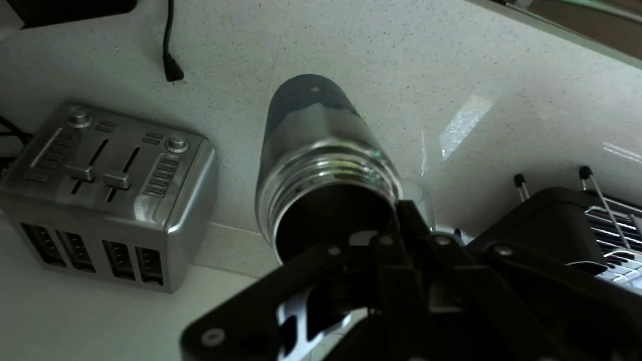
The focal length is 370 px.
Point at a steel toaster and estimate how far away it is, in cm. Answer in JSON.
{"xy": [100, 185], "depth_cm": 51.0}
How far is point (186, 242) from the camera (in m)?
0.602
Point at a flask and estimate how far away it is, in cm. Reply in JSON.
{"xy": [316, 125], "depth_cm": 17.3}
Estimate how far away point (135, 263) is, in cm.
58.5
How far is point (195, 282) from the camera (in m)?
0.740
